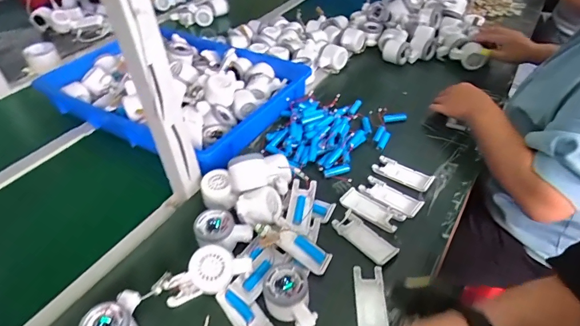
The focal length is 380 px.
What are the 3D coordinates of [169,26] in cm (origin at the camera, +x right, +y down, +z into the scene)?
(-45.0, -51.0, 140.3)

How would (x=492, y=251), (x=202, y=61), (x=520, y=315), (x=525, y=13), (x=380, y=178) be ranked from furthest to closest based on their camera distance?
1. (x=525, y=13)
2. (x=202, y=61)
3. (x=492, y=251)
4. (x=380, y=178)
5. (x=520, y=315)

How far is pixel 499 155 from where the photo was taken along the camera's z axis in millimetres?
660

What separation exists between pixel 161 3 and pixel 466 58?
3.715 feet

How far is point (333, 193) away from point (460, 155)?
269 mm

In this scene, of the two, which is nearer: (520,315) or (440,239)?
(520,315)

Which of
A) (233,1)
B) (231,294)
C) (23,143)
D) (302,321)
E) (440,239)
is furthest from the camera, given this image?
(233,1)

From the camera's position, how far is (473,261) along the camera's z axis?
2.648 ft

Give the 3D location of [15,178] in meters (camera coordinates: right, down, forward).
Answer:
(-0.619, 0.036, 0.856)

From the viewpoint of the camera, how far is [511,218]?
77.6cm

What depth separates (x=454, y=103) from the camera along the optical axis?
2.491 feet

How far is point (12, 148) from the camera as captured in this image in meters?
1.05

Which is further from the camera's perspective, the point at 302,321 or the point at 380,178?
the point at 380,178

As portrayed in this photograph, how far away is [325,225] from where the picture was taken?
611mm

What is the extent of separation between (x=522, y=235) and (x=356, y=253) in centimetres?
43.0

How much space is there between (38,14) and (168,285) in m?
1.31

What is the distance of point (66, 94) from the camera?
2.826ft

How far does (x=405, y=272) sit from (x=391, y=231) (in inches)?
2.76

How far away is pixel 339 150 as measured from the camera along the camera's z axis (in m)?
0.73

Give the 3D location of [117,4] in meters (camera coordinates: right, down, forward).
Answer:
(-0.200, -0.184, 0.437)

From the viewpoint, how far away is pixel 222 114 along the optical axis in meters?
0.77

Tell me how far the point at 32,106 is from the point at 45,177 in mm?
301
